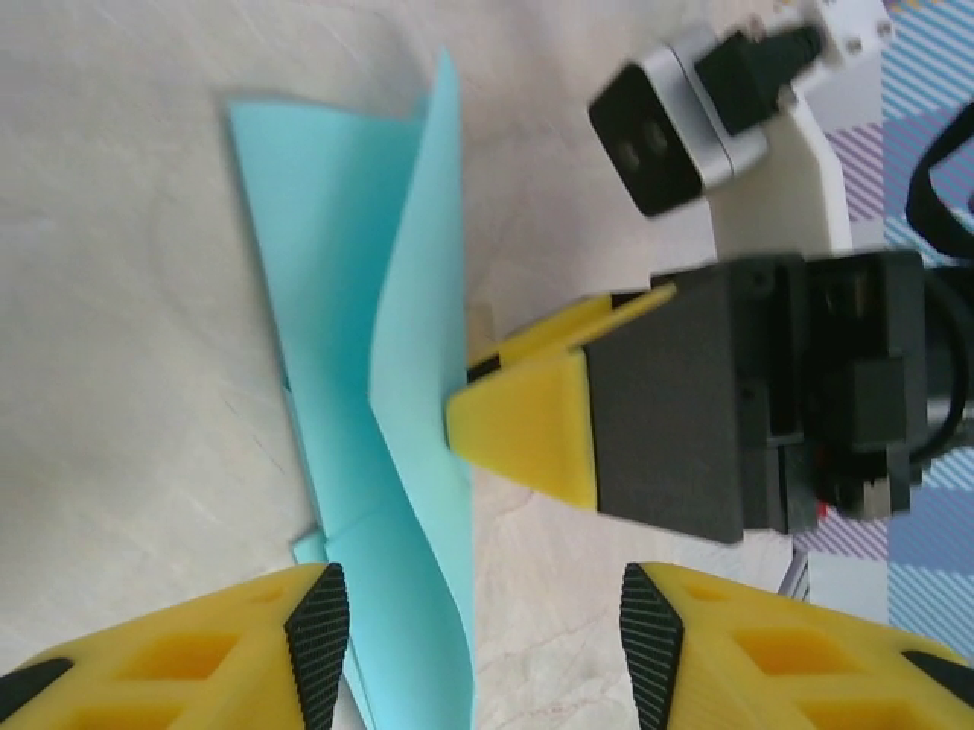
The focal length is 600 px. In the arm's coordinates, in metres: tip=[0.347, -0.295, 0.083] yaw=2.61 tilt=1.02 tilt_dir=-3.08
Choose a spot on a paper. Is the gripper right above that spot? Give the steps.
Paper: pixel (353, 193)
Where the gripper would land: (248, 537)
Error right in the picture: about 0.025 m
Error up in the picture: about 0.082 m
Picture right, in the arm's axes = (cos(yaw), sin(yaw)) = (cos(2.61), sin(2.61)) = (-0.862, 0.507)
Picture up, in the arm's axes = (-sin(yaw), cos(yaw)) = (-0.507, -0.862)
Move = error right * picture right + error up * picture up = 0.025 * (-0.862, 0.507) + 0.082 * (-0.507, -0.862) = (-0.063, -0.058) m
New position = tip + move = (0.347, -0.295) + (-0.063, -0.058) = (0.284, -0.353) m
Length of the move = sqrt((-0.063)^2 + (-0.058)^2) = 0.086 m
Lined up (within 0.02 m)? 0.086 >= 0.02, so no
